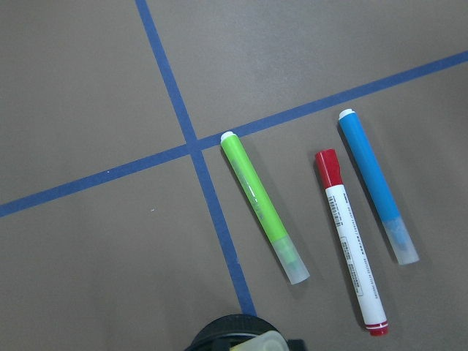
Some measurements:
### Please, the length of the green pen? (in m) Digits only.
0.13

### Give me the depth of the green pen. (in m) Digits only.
0.27

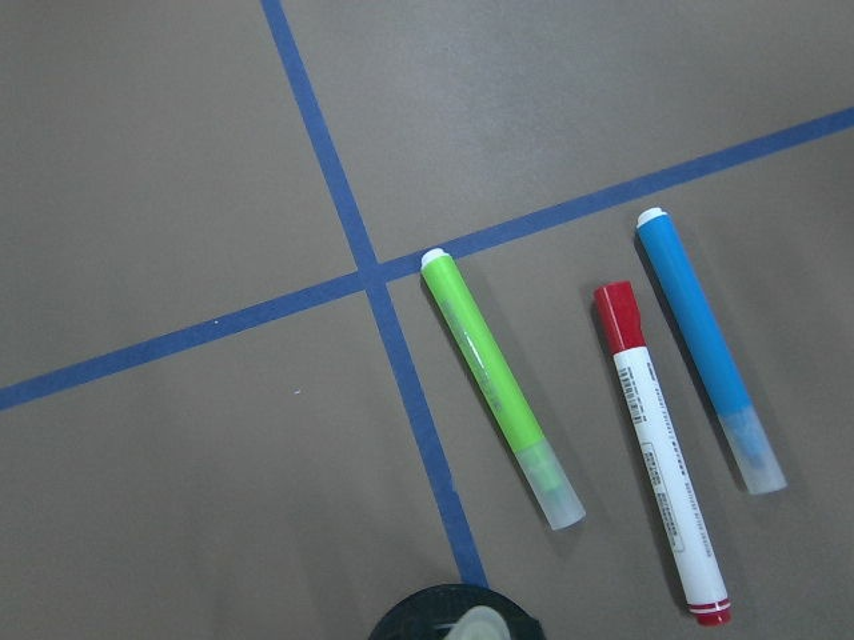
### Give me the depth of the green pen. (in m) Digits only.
0.26

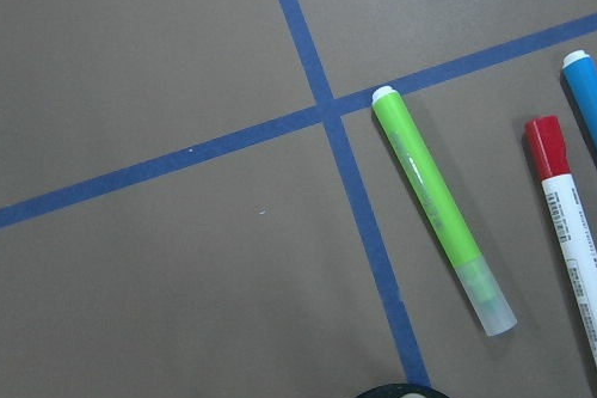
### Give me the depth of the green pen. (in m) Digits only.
0.27

